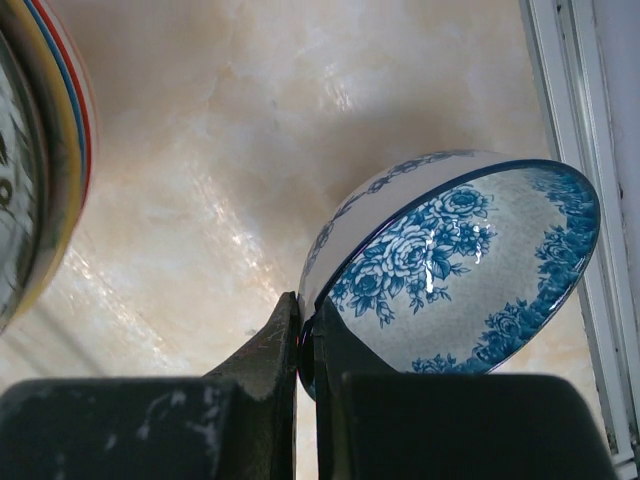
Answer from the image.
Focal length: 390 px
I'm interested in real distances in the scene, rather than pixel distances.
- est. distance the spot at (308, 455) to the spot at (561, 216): 204 mm
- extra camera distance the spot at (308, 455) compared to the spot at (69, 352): 52 mm
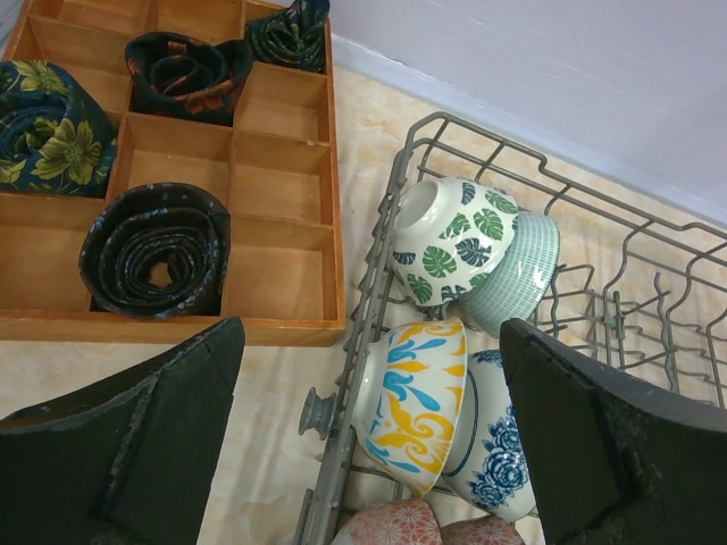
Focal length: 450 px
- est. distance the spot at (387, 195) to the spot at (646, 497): 334 mm
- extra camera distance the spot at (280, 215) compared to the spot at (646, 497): 333 mm
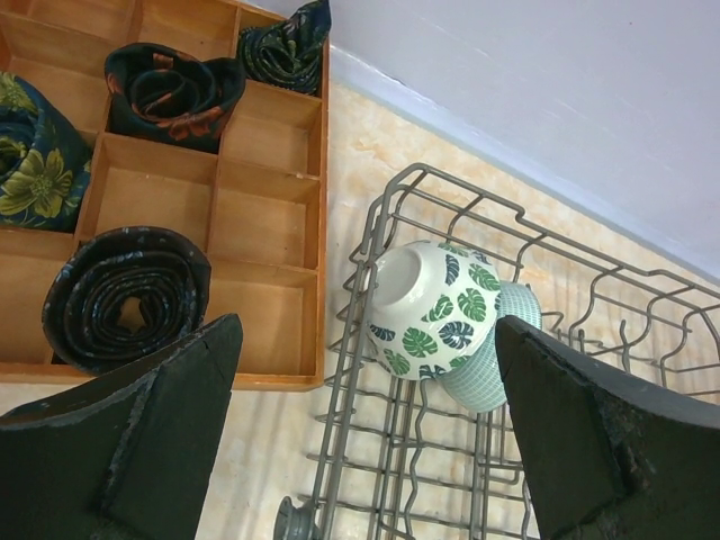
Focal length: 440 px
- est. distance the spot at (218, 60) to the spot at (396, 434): 341 mm
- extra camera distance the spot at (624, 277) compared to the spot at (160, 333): 255 mm
